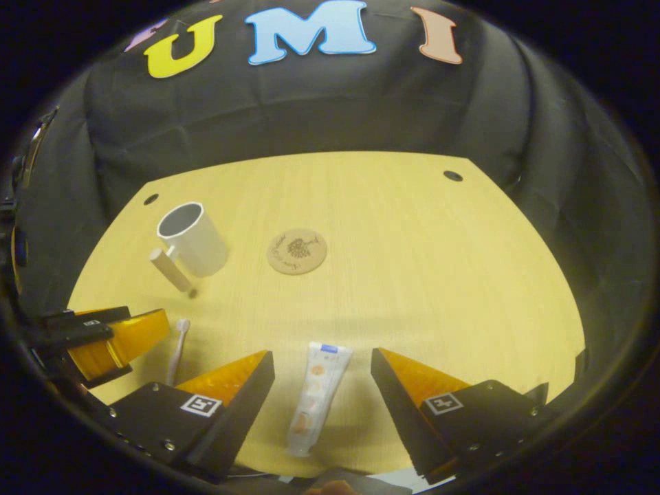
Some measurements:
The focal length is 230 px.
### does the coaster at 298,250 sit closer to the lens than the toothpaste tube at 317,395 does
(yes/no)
no

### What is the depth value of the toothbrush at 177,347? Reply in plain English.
The estimated depth of the toothbrush at 177,347 from the camera is 20.7 centimetres.

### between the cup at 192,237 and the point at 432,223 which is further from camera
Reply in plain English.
Between the point at 432,223 and the cup at 192,237, the one that lies farther from the camera is the point at 432,223.

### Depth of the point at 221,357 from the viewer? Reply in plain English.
Measured from the camera, the point at 221,357 is 21.2 centimetres away.

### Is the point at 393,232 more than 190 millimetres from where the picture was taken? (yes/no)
yes

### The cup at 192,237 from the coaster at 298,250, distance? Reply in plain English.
As the crow flies, the cup at 192,237 to the coaster at 298,250 is 15.6 centimetres.

